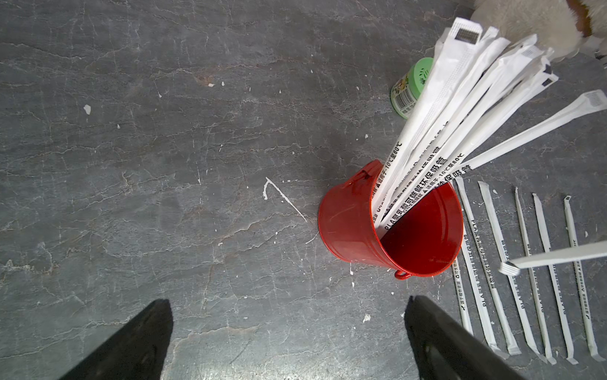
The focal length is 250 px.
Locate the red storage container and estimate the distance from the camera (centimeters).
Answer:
(353, 224), 22.6 centimeters

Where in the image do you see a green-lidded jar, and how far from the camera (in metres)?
(411,86), 0.332 metres

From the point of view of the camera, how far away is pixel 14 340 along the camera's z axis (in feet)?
0.664

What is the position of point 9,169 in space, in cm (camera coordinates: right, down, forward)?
(-27.7, -1.8, 21.7)

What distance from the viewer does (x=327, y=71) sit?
1.136ft

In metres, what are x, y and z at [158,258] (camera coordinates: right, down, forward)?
(-0.146, 0.064, 0.245)

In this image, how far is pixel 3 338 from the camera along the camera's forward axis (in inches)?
7.89

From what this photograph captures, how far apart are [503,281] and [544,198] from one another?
0.566 ft

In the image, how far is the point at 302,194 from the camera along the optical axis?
0.305 meters

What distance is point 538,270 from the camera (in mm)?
409

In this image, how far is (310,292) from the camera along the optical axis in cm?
28.9

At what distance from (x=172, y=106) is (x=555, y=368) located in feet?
2.005

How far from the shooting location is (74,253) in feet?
0.734

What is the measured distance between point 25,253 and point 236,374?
221 mm

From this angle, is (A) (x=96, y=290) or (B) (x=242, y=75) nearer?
(A) (x=96, y=290)

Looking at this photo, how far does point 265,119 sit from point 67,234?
228 millimetres

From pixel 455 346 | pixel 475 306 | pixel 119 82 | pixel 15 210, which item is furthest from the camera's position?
pixel 475 306

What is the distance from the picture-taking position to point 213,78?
0.292 m

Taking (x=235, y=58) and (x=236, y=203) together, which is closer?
(x=236, y=203)
